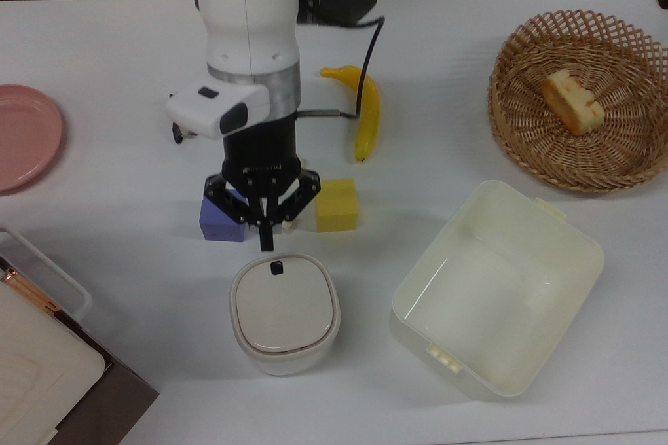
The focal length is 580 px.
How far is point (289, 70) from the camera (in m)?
0.528
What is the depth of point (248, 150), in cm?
56.6
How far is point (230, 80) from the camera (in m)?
0.519
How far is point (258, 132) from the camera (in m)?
0.554
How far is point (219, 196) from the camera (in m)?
0.624
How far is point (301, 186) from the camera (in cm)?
63.3
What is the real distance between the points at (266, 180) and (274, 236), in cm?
8.0
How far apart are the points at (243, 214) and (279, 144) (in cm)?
11.0
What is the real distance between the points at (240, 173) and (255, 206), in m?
0.042
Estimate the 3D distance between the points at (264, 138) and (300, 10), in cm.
13.2
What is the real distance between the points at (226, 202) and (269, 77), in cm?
16.6
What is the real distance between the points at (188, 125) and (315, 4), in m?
0.175
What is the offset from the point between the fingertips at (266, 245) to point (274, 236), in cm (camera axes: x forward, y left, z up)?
-1.6, -1.1, 1.1
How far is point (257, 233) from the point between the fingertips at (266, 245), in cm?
2.7
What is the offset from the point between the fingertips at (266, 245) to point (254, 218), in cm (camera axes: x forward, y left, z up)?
-4.1, 1.0, 3.3
